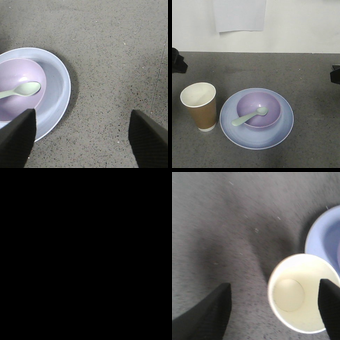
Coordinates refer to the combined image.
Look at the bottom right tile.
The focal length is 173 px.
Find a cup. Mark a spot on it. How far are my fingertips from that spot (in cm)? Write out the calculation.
Where the fingertips would meet: pixel (274, 292), depth ≈ 12.0 cm
Cup: pixel (305, 292), depth ≈ 31.5 cm
Forward = object depth − fingertip depth = 31.5 − 12.0 = 19.5 cm
Right of the fingertips ≈ 5.6 cm
Down from the fingertips ≈ 4.9 cm
Total distance = √(forward² + right² + down²) = √(19.5² + 5.6² + 4.9²) = 20.9 cm
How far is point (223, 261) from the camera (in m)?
0.326
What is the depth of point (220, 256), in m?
0.329
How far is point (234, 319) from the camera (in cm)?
29.9
